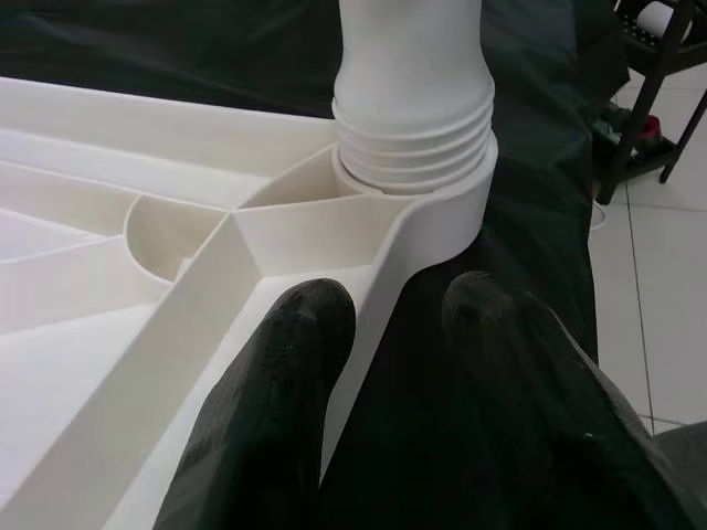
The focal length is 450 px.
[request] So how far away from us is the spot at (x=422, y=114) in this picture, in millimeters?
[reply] 136 millimeters
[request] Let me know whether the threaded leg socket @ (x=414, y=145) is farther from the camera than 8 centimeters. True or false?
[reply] True
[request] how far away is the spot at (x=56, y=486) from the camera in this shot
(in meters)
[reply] 0.108 meters
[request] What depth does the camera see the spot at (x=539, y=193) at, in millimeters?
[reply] 188 millimeters
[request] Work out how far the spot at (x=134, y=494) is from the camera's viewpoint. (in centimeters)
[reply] 12.8 centimeters
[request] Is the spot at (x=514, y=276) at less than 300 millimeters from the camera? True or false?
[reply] True
